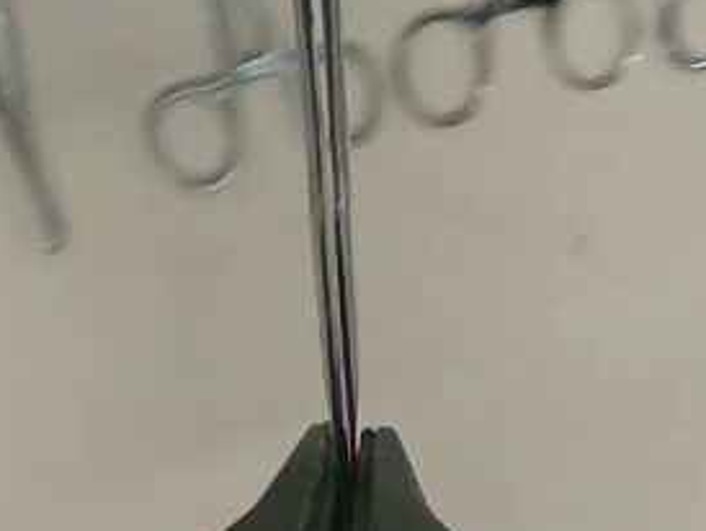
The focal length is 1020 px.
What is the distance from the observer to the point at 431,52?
0.252m

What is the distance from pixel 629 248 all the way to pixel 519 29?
0.070 meters

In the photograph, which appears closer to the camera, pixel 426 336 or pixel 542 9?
pixel 542 9

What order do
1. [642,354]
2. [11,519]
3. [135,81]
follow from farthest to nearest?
1. [642,354]
2. [11,519]
3. [135,81]

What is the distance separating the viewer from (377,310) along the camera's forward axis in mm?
270

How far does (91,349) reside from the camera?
0.255 meters

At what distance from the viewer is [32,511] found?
26.5 centimetres

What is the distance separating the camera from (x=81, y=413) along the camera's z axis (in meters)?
0.260

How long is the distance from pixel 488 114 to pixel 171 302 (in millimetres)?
93

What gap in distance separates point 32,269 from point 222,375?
0.055m

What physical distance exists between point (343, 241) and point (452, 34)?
0.188ft

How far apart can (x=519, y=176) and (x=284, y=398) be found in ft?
0.281

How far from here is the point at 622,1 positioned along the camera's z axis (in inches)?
10.18

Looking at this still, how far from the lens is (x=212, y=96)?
243 mm

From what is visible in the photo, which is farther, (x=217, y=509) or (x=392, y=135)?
(x=217, y=509)

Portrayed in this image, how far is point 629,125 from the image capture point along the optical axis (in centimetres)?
27.0

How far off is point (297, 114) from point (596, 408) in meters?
0.125

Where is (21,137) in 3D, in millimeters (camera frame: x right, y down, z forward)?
(-75, -29, 236)

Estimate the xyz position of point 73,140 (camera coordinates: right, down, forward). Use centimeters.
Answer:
(-6.4, -2.9, 23.9)

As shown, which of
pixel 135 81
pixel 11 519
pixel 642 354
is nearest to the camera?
pixel 135 81

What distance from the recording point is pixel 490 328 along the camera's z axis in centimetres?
27.9

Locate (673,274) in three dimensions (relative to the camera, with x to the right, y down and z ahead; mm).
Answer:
(92, 3, 287)

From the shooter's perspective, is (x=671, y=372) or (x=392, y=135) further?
(x=671, y=372)
